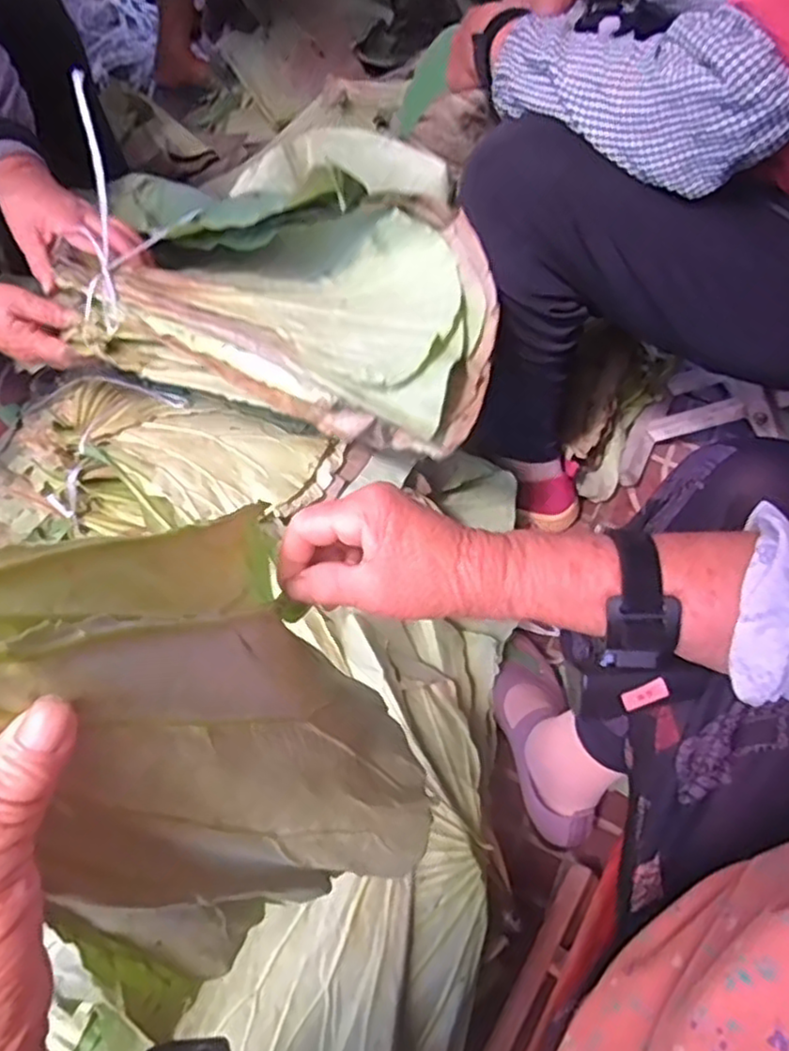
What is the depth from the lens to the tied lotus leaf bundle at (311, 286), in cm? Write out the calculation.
Edge pixels: (59, 289), (496, 289)
Actual size across the line of sight ~ 38.6 cm
Size in pixels = 496 - 59 = 437 px
Focal length ~ 700 px
Depth = focal length * actual size / size in pixels = 700 * 38.6 / 437 = 61.8 cm
